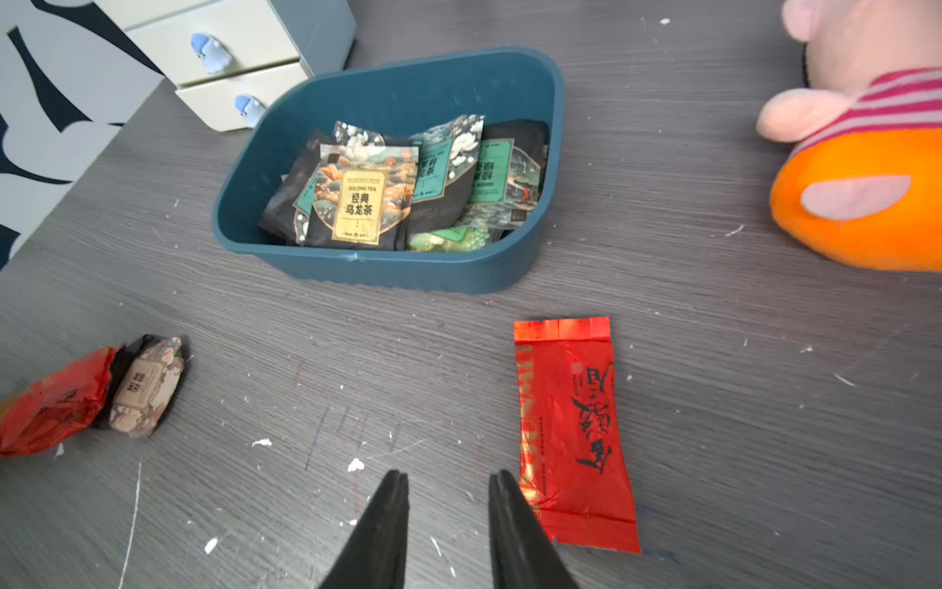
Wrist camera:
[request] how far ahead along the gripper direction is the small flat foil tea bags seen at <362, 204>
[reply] 17.3 cm
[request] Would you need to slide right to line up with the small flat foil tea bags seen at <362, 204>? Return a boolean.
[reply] false
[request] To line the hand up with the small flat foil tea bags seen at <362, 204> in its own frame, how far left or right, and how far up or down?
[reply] 6.8 cm left / 3.8 cm up
